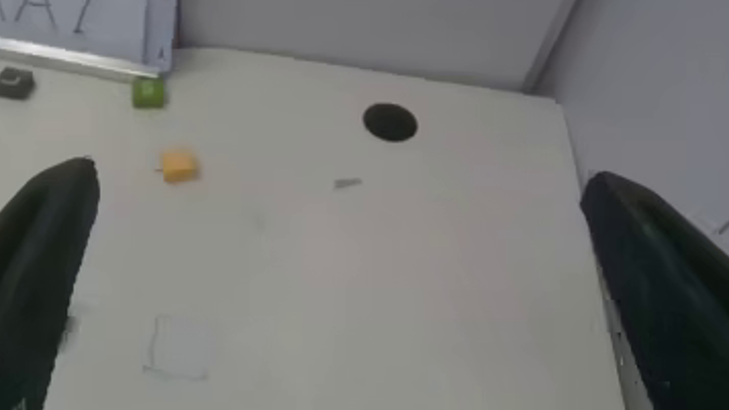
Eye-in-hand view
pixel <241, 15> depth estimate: 72.1 cm
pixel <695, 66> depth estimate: 56.8 cm
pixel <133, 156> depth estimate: 62.8 cm
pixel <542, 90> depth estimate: 83.3 cm
